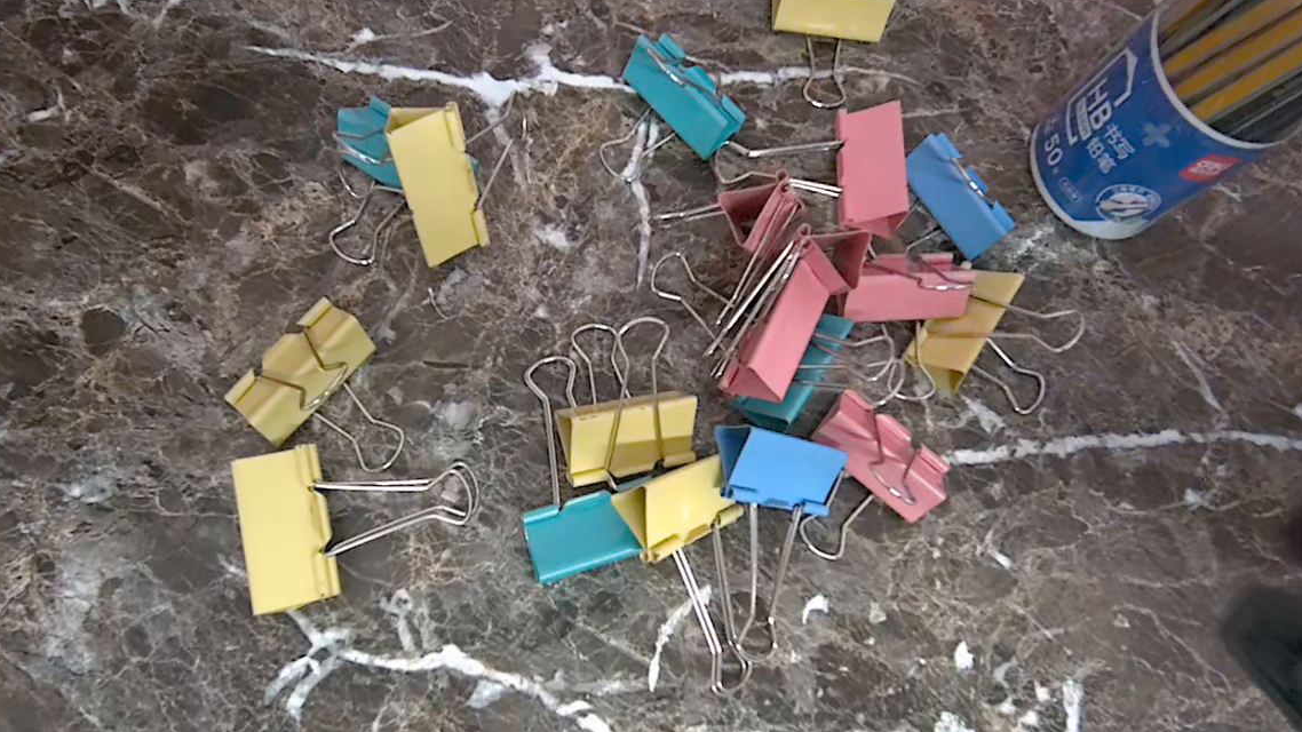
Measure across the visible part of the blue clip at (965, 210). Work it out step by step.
Physical span ≈ 5.1 cm
Opposite edges: (917, 147), (992, 245)
Span in the image = √((992 - 917)² + (245 - 147)²) = 123 px
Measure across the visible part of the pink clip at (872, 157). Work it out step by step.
Physical span ≈ 5.4 cm
Opposite edges: (871, 108), (875, 233)
Span in the image = √((875 - 871)² + (233 - 108)²) = 125 px
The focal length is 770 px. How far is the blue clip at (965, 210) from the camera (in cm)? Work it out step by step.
Depth = focal length · physical span / span in the image = 770 · 5.1 / 123 = 31.9 cm
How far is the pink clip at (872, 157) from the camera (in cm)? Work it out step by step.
Depth = focal length · physical span / span in the image = 770 · 5.4 / 125 = 33.3 cm
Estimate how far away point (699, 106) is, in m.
0.322
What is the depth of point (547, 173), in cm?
32.3
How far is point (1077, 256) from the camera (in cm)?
34.7
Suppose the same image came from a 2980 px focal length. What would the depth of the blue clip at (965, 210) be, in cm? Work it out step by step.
Depth = focal length · physical span / span in the image = 2980 · 5.1 / 123 = 123.6 cm
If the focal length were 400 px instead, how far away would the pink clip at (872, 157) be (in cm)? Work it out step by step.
Depth = focal length · physical span / span in the image = 400 · 5.4 / 125 = 17.3 cm
